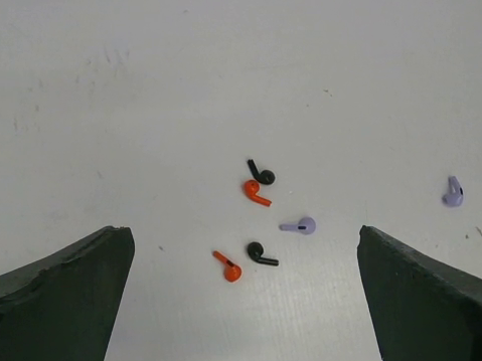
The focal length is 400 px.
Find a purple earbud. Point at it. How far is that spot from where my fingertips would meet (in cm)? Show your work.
Where the fingertips would meet: at (241, 234), depth ≈ 14.9 cm
Purple earbud: at (454, 198), depth ≈ 39.8 cm
Ahead = object depth - fingertip depth = 39.8 - 14.9 = 24.9 cm
Right of the fingertips ≈ 21.7 cm
Down from the fingertips ≈ -0.6 cm
Distance = √(ahead² + right² + down²) = √(24.9² + 21.7² + (-0.6)²) = 33.0 cm
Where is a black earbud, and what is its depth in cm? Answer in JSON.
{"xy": [255, 248], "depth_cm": 36.5}
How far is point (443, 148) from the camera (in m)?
0.419
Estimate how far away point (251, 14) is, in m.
0.436
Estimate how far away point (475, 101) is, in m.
0.439
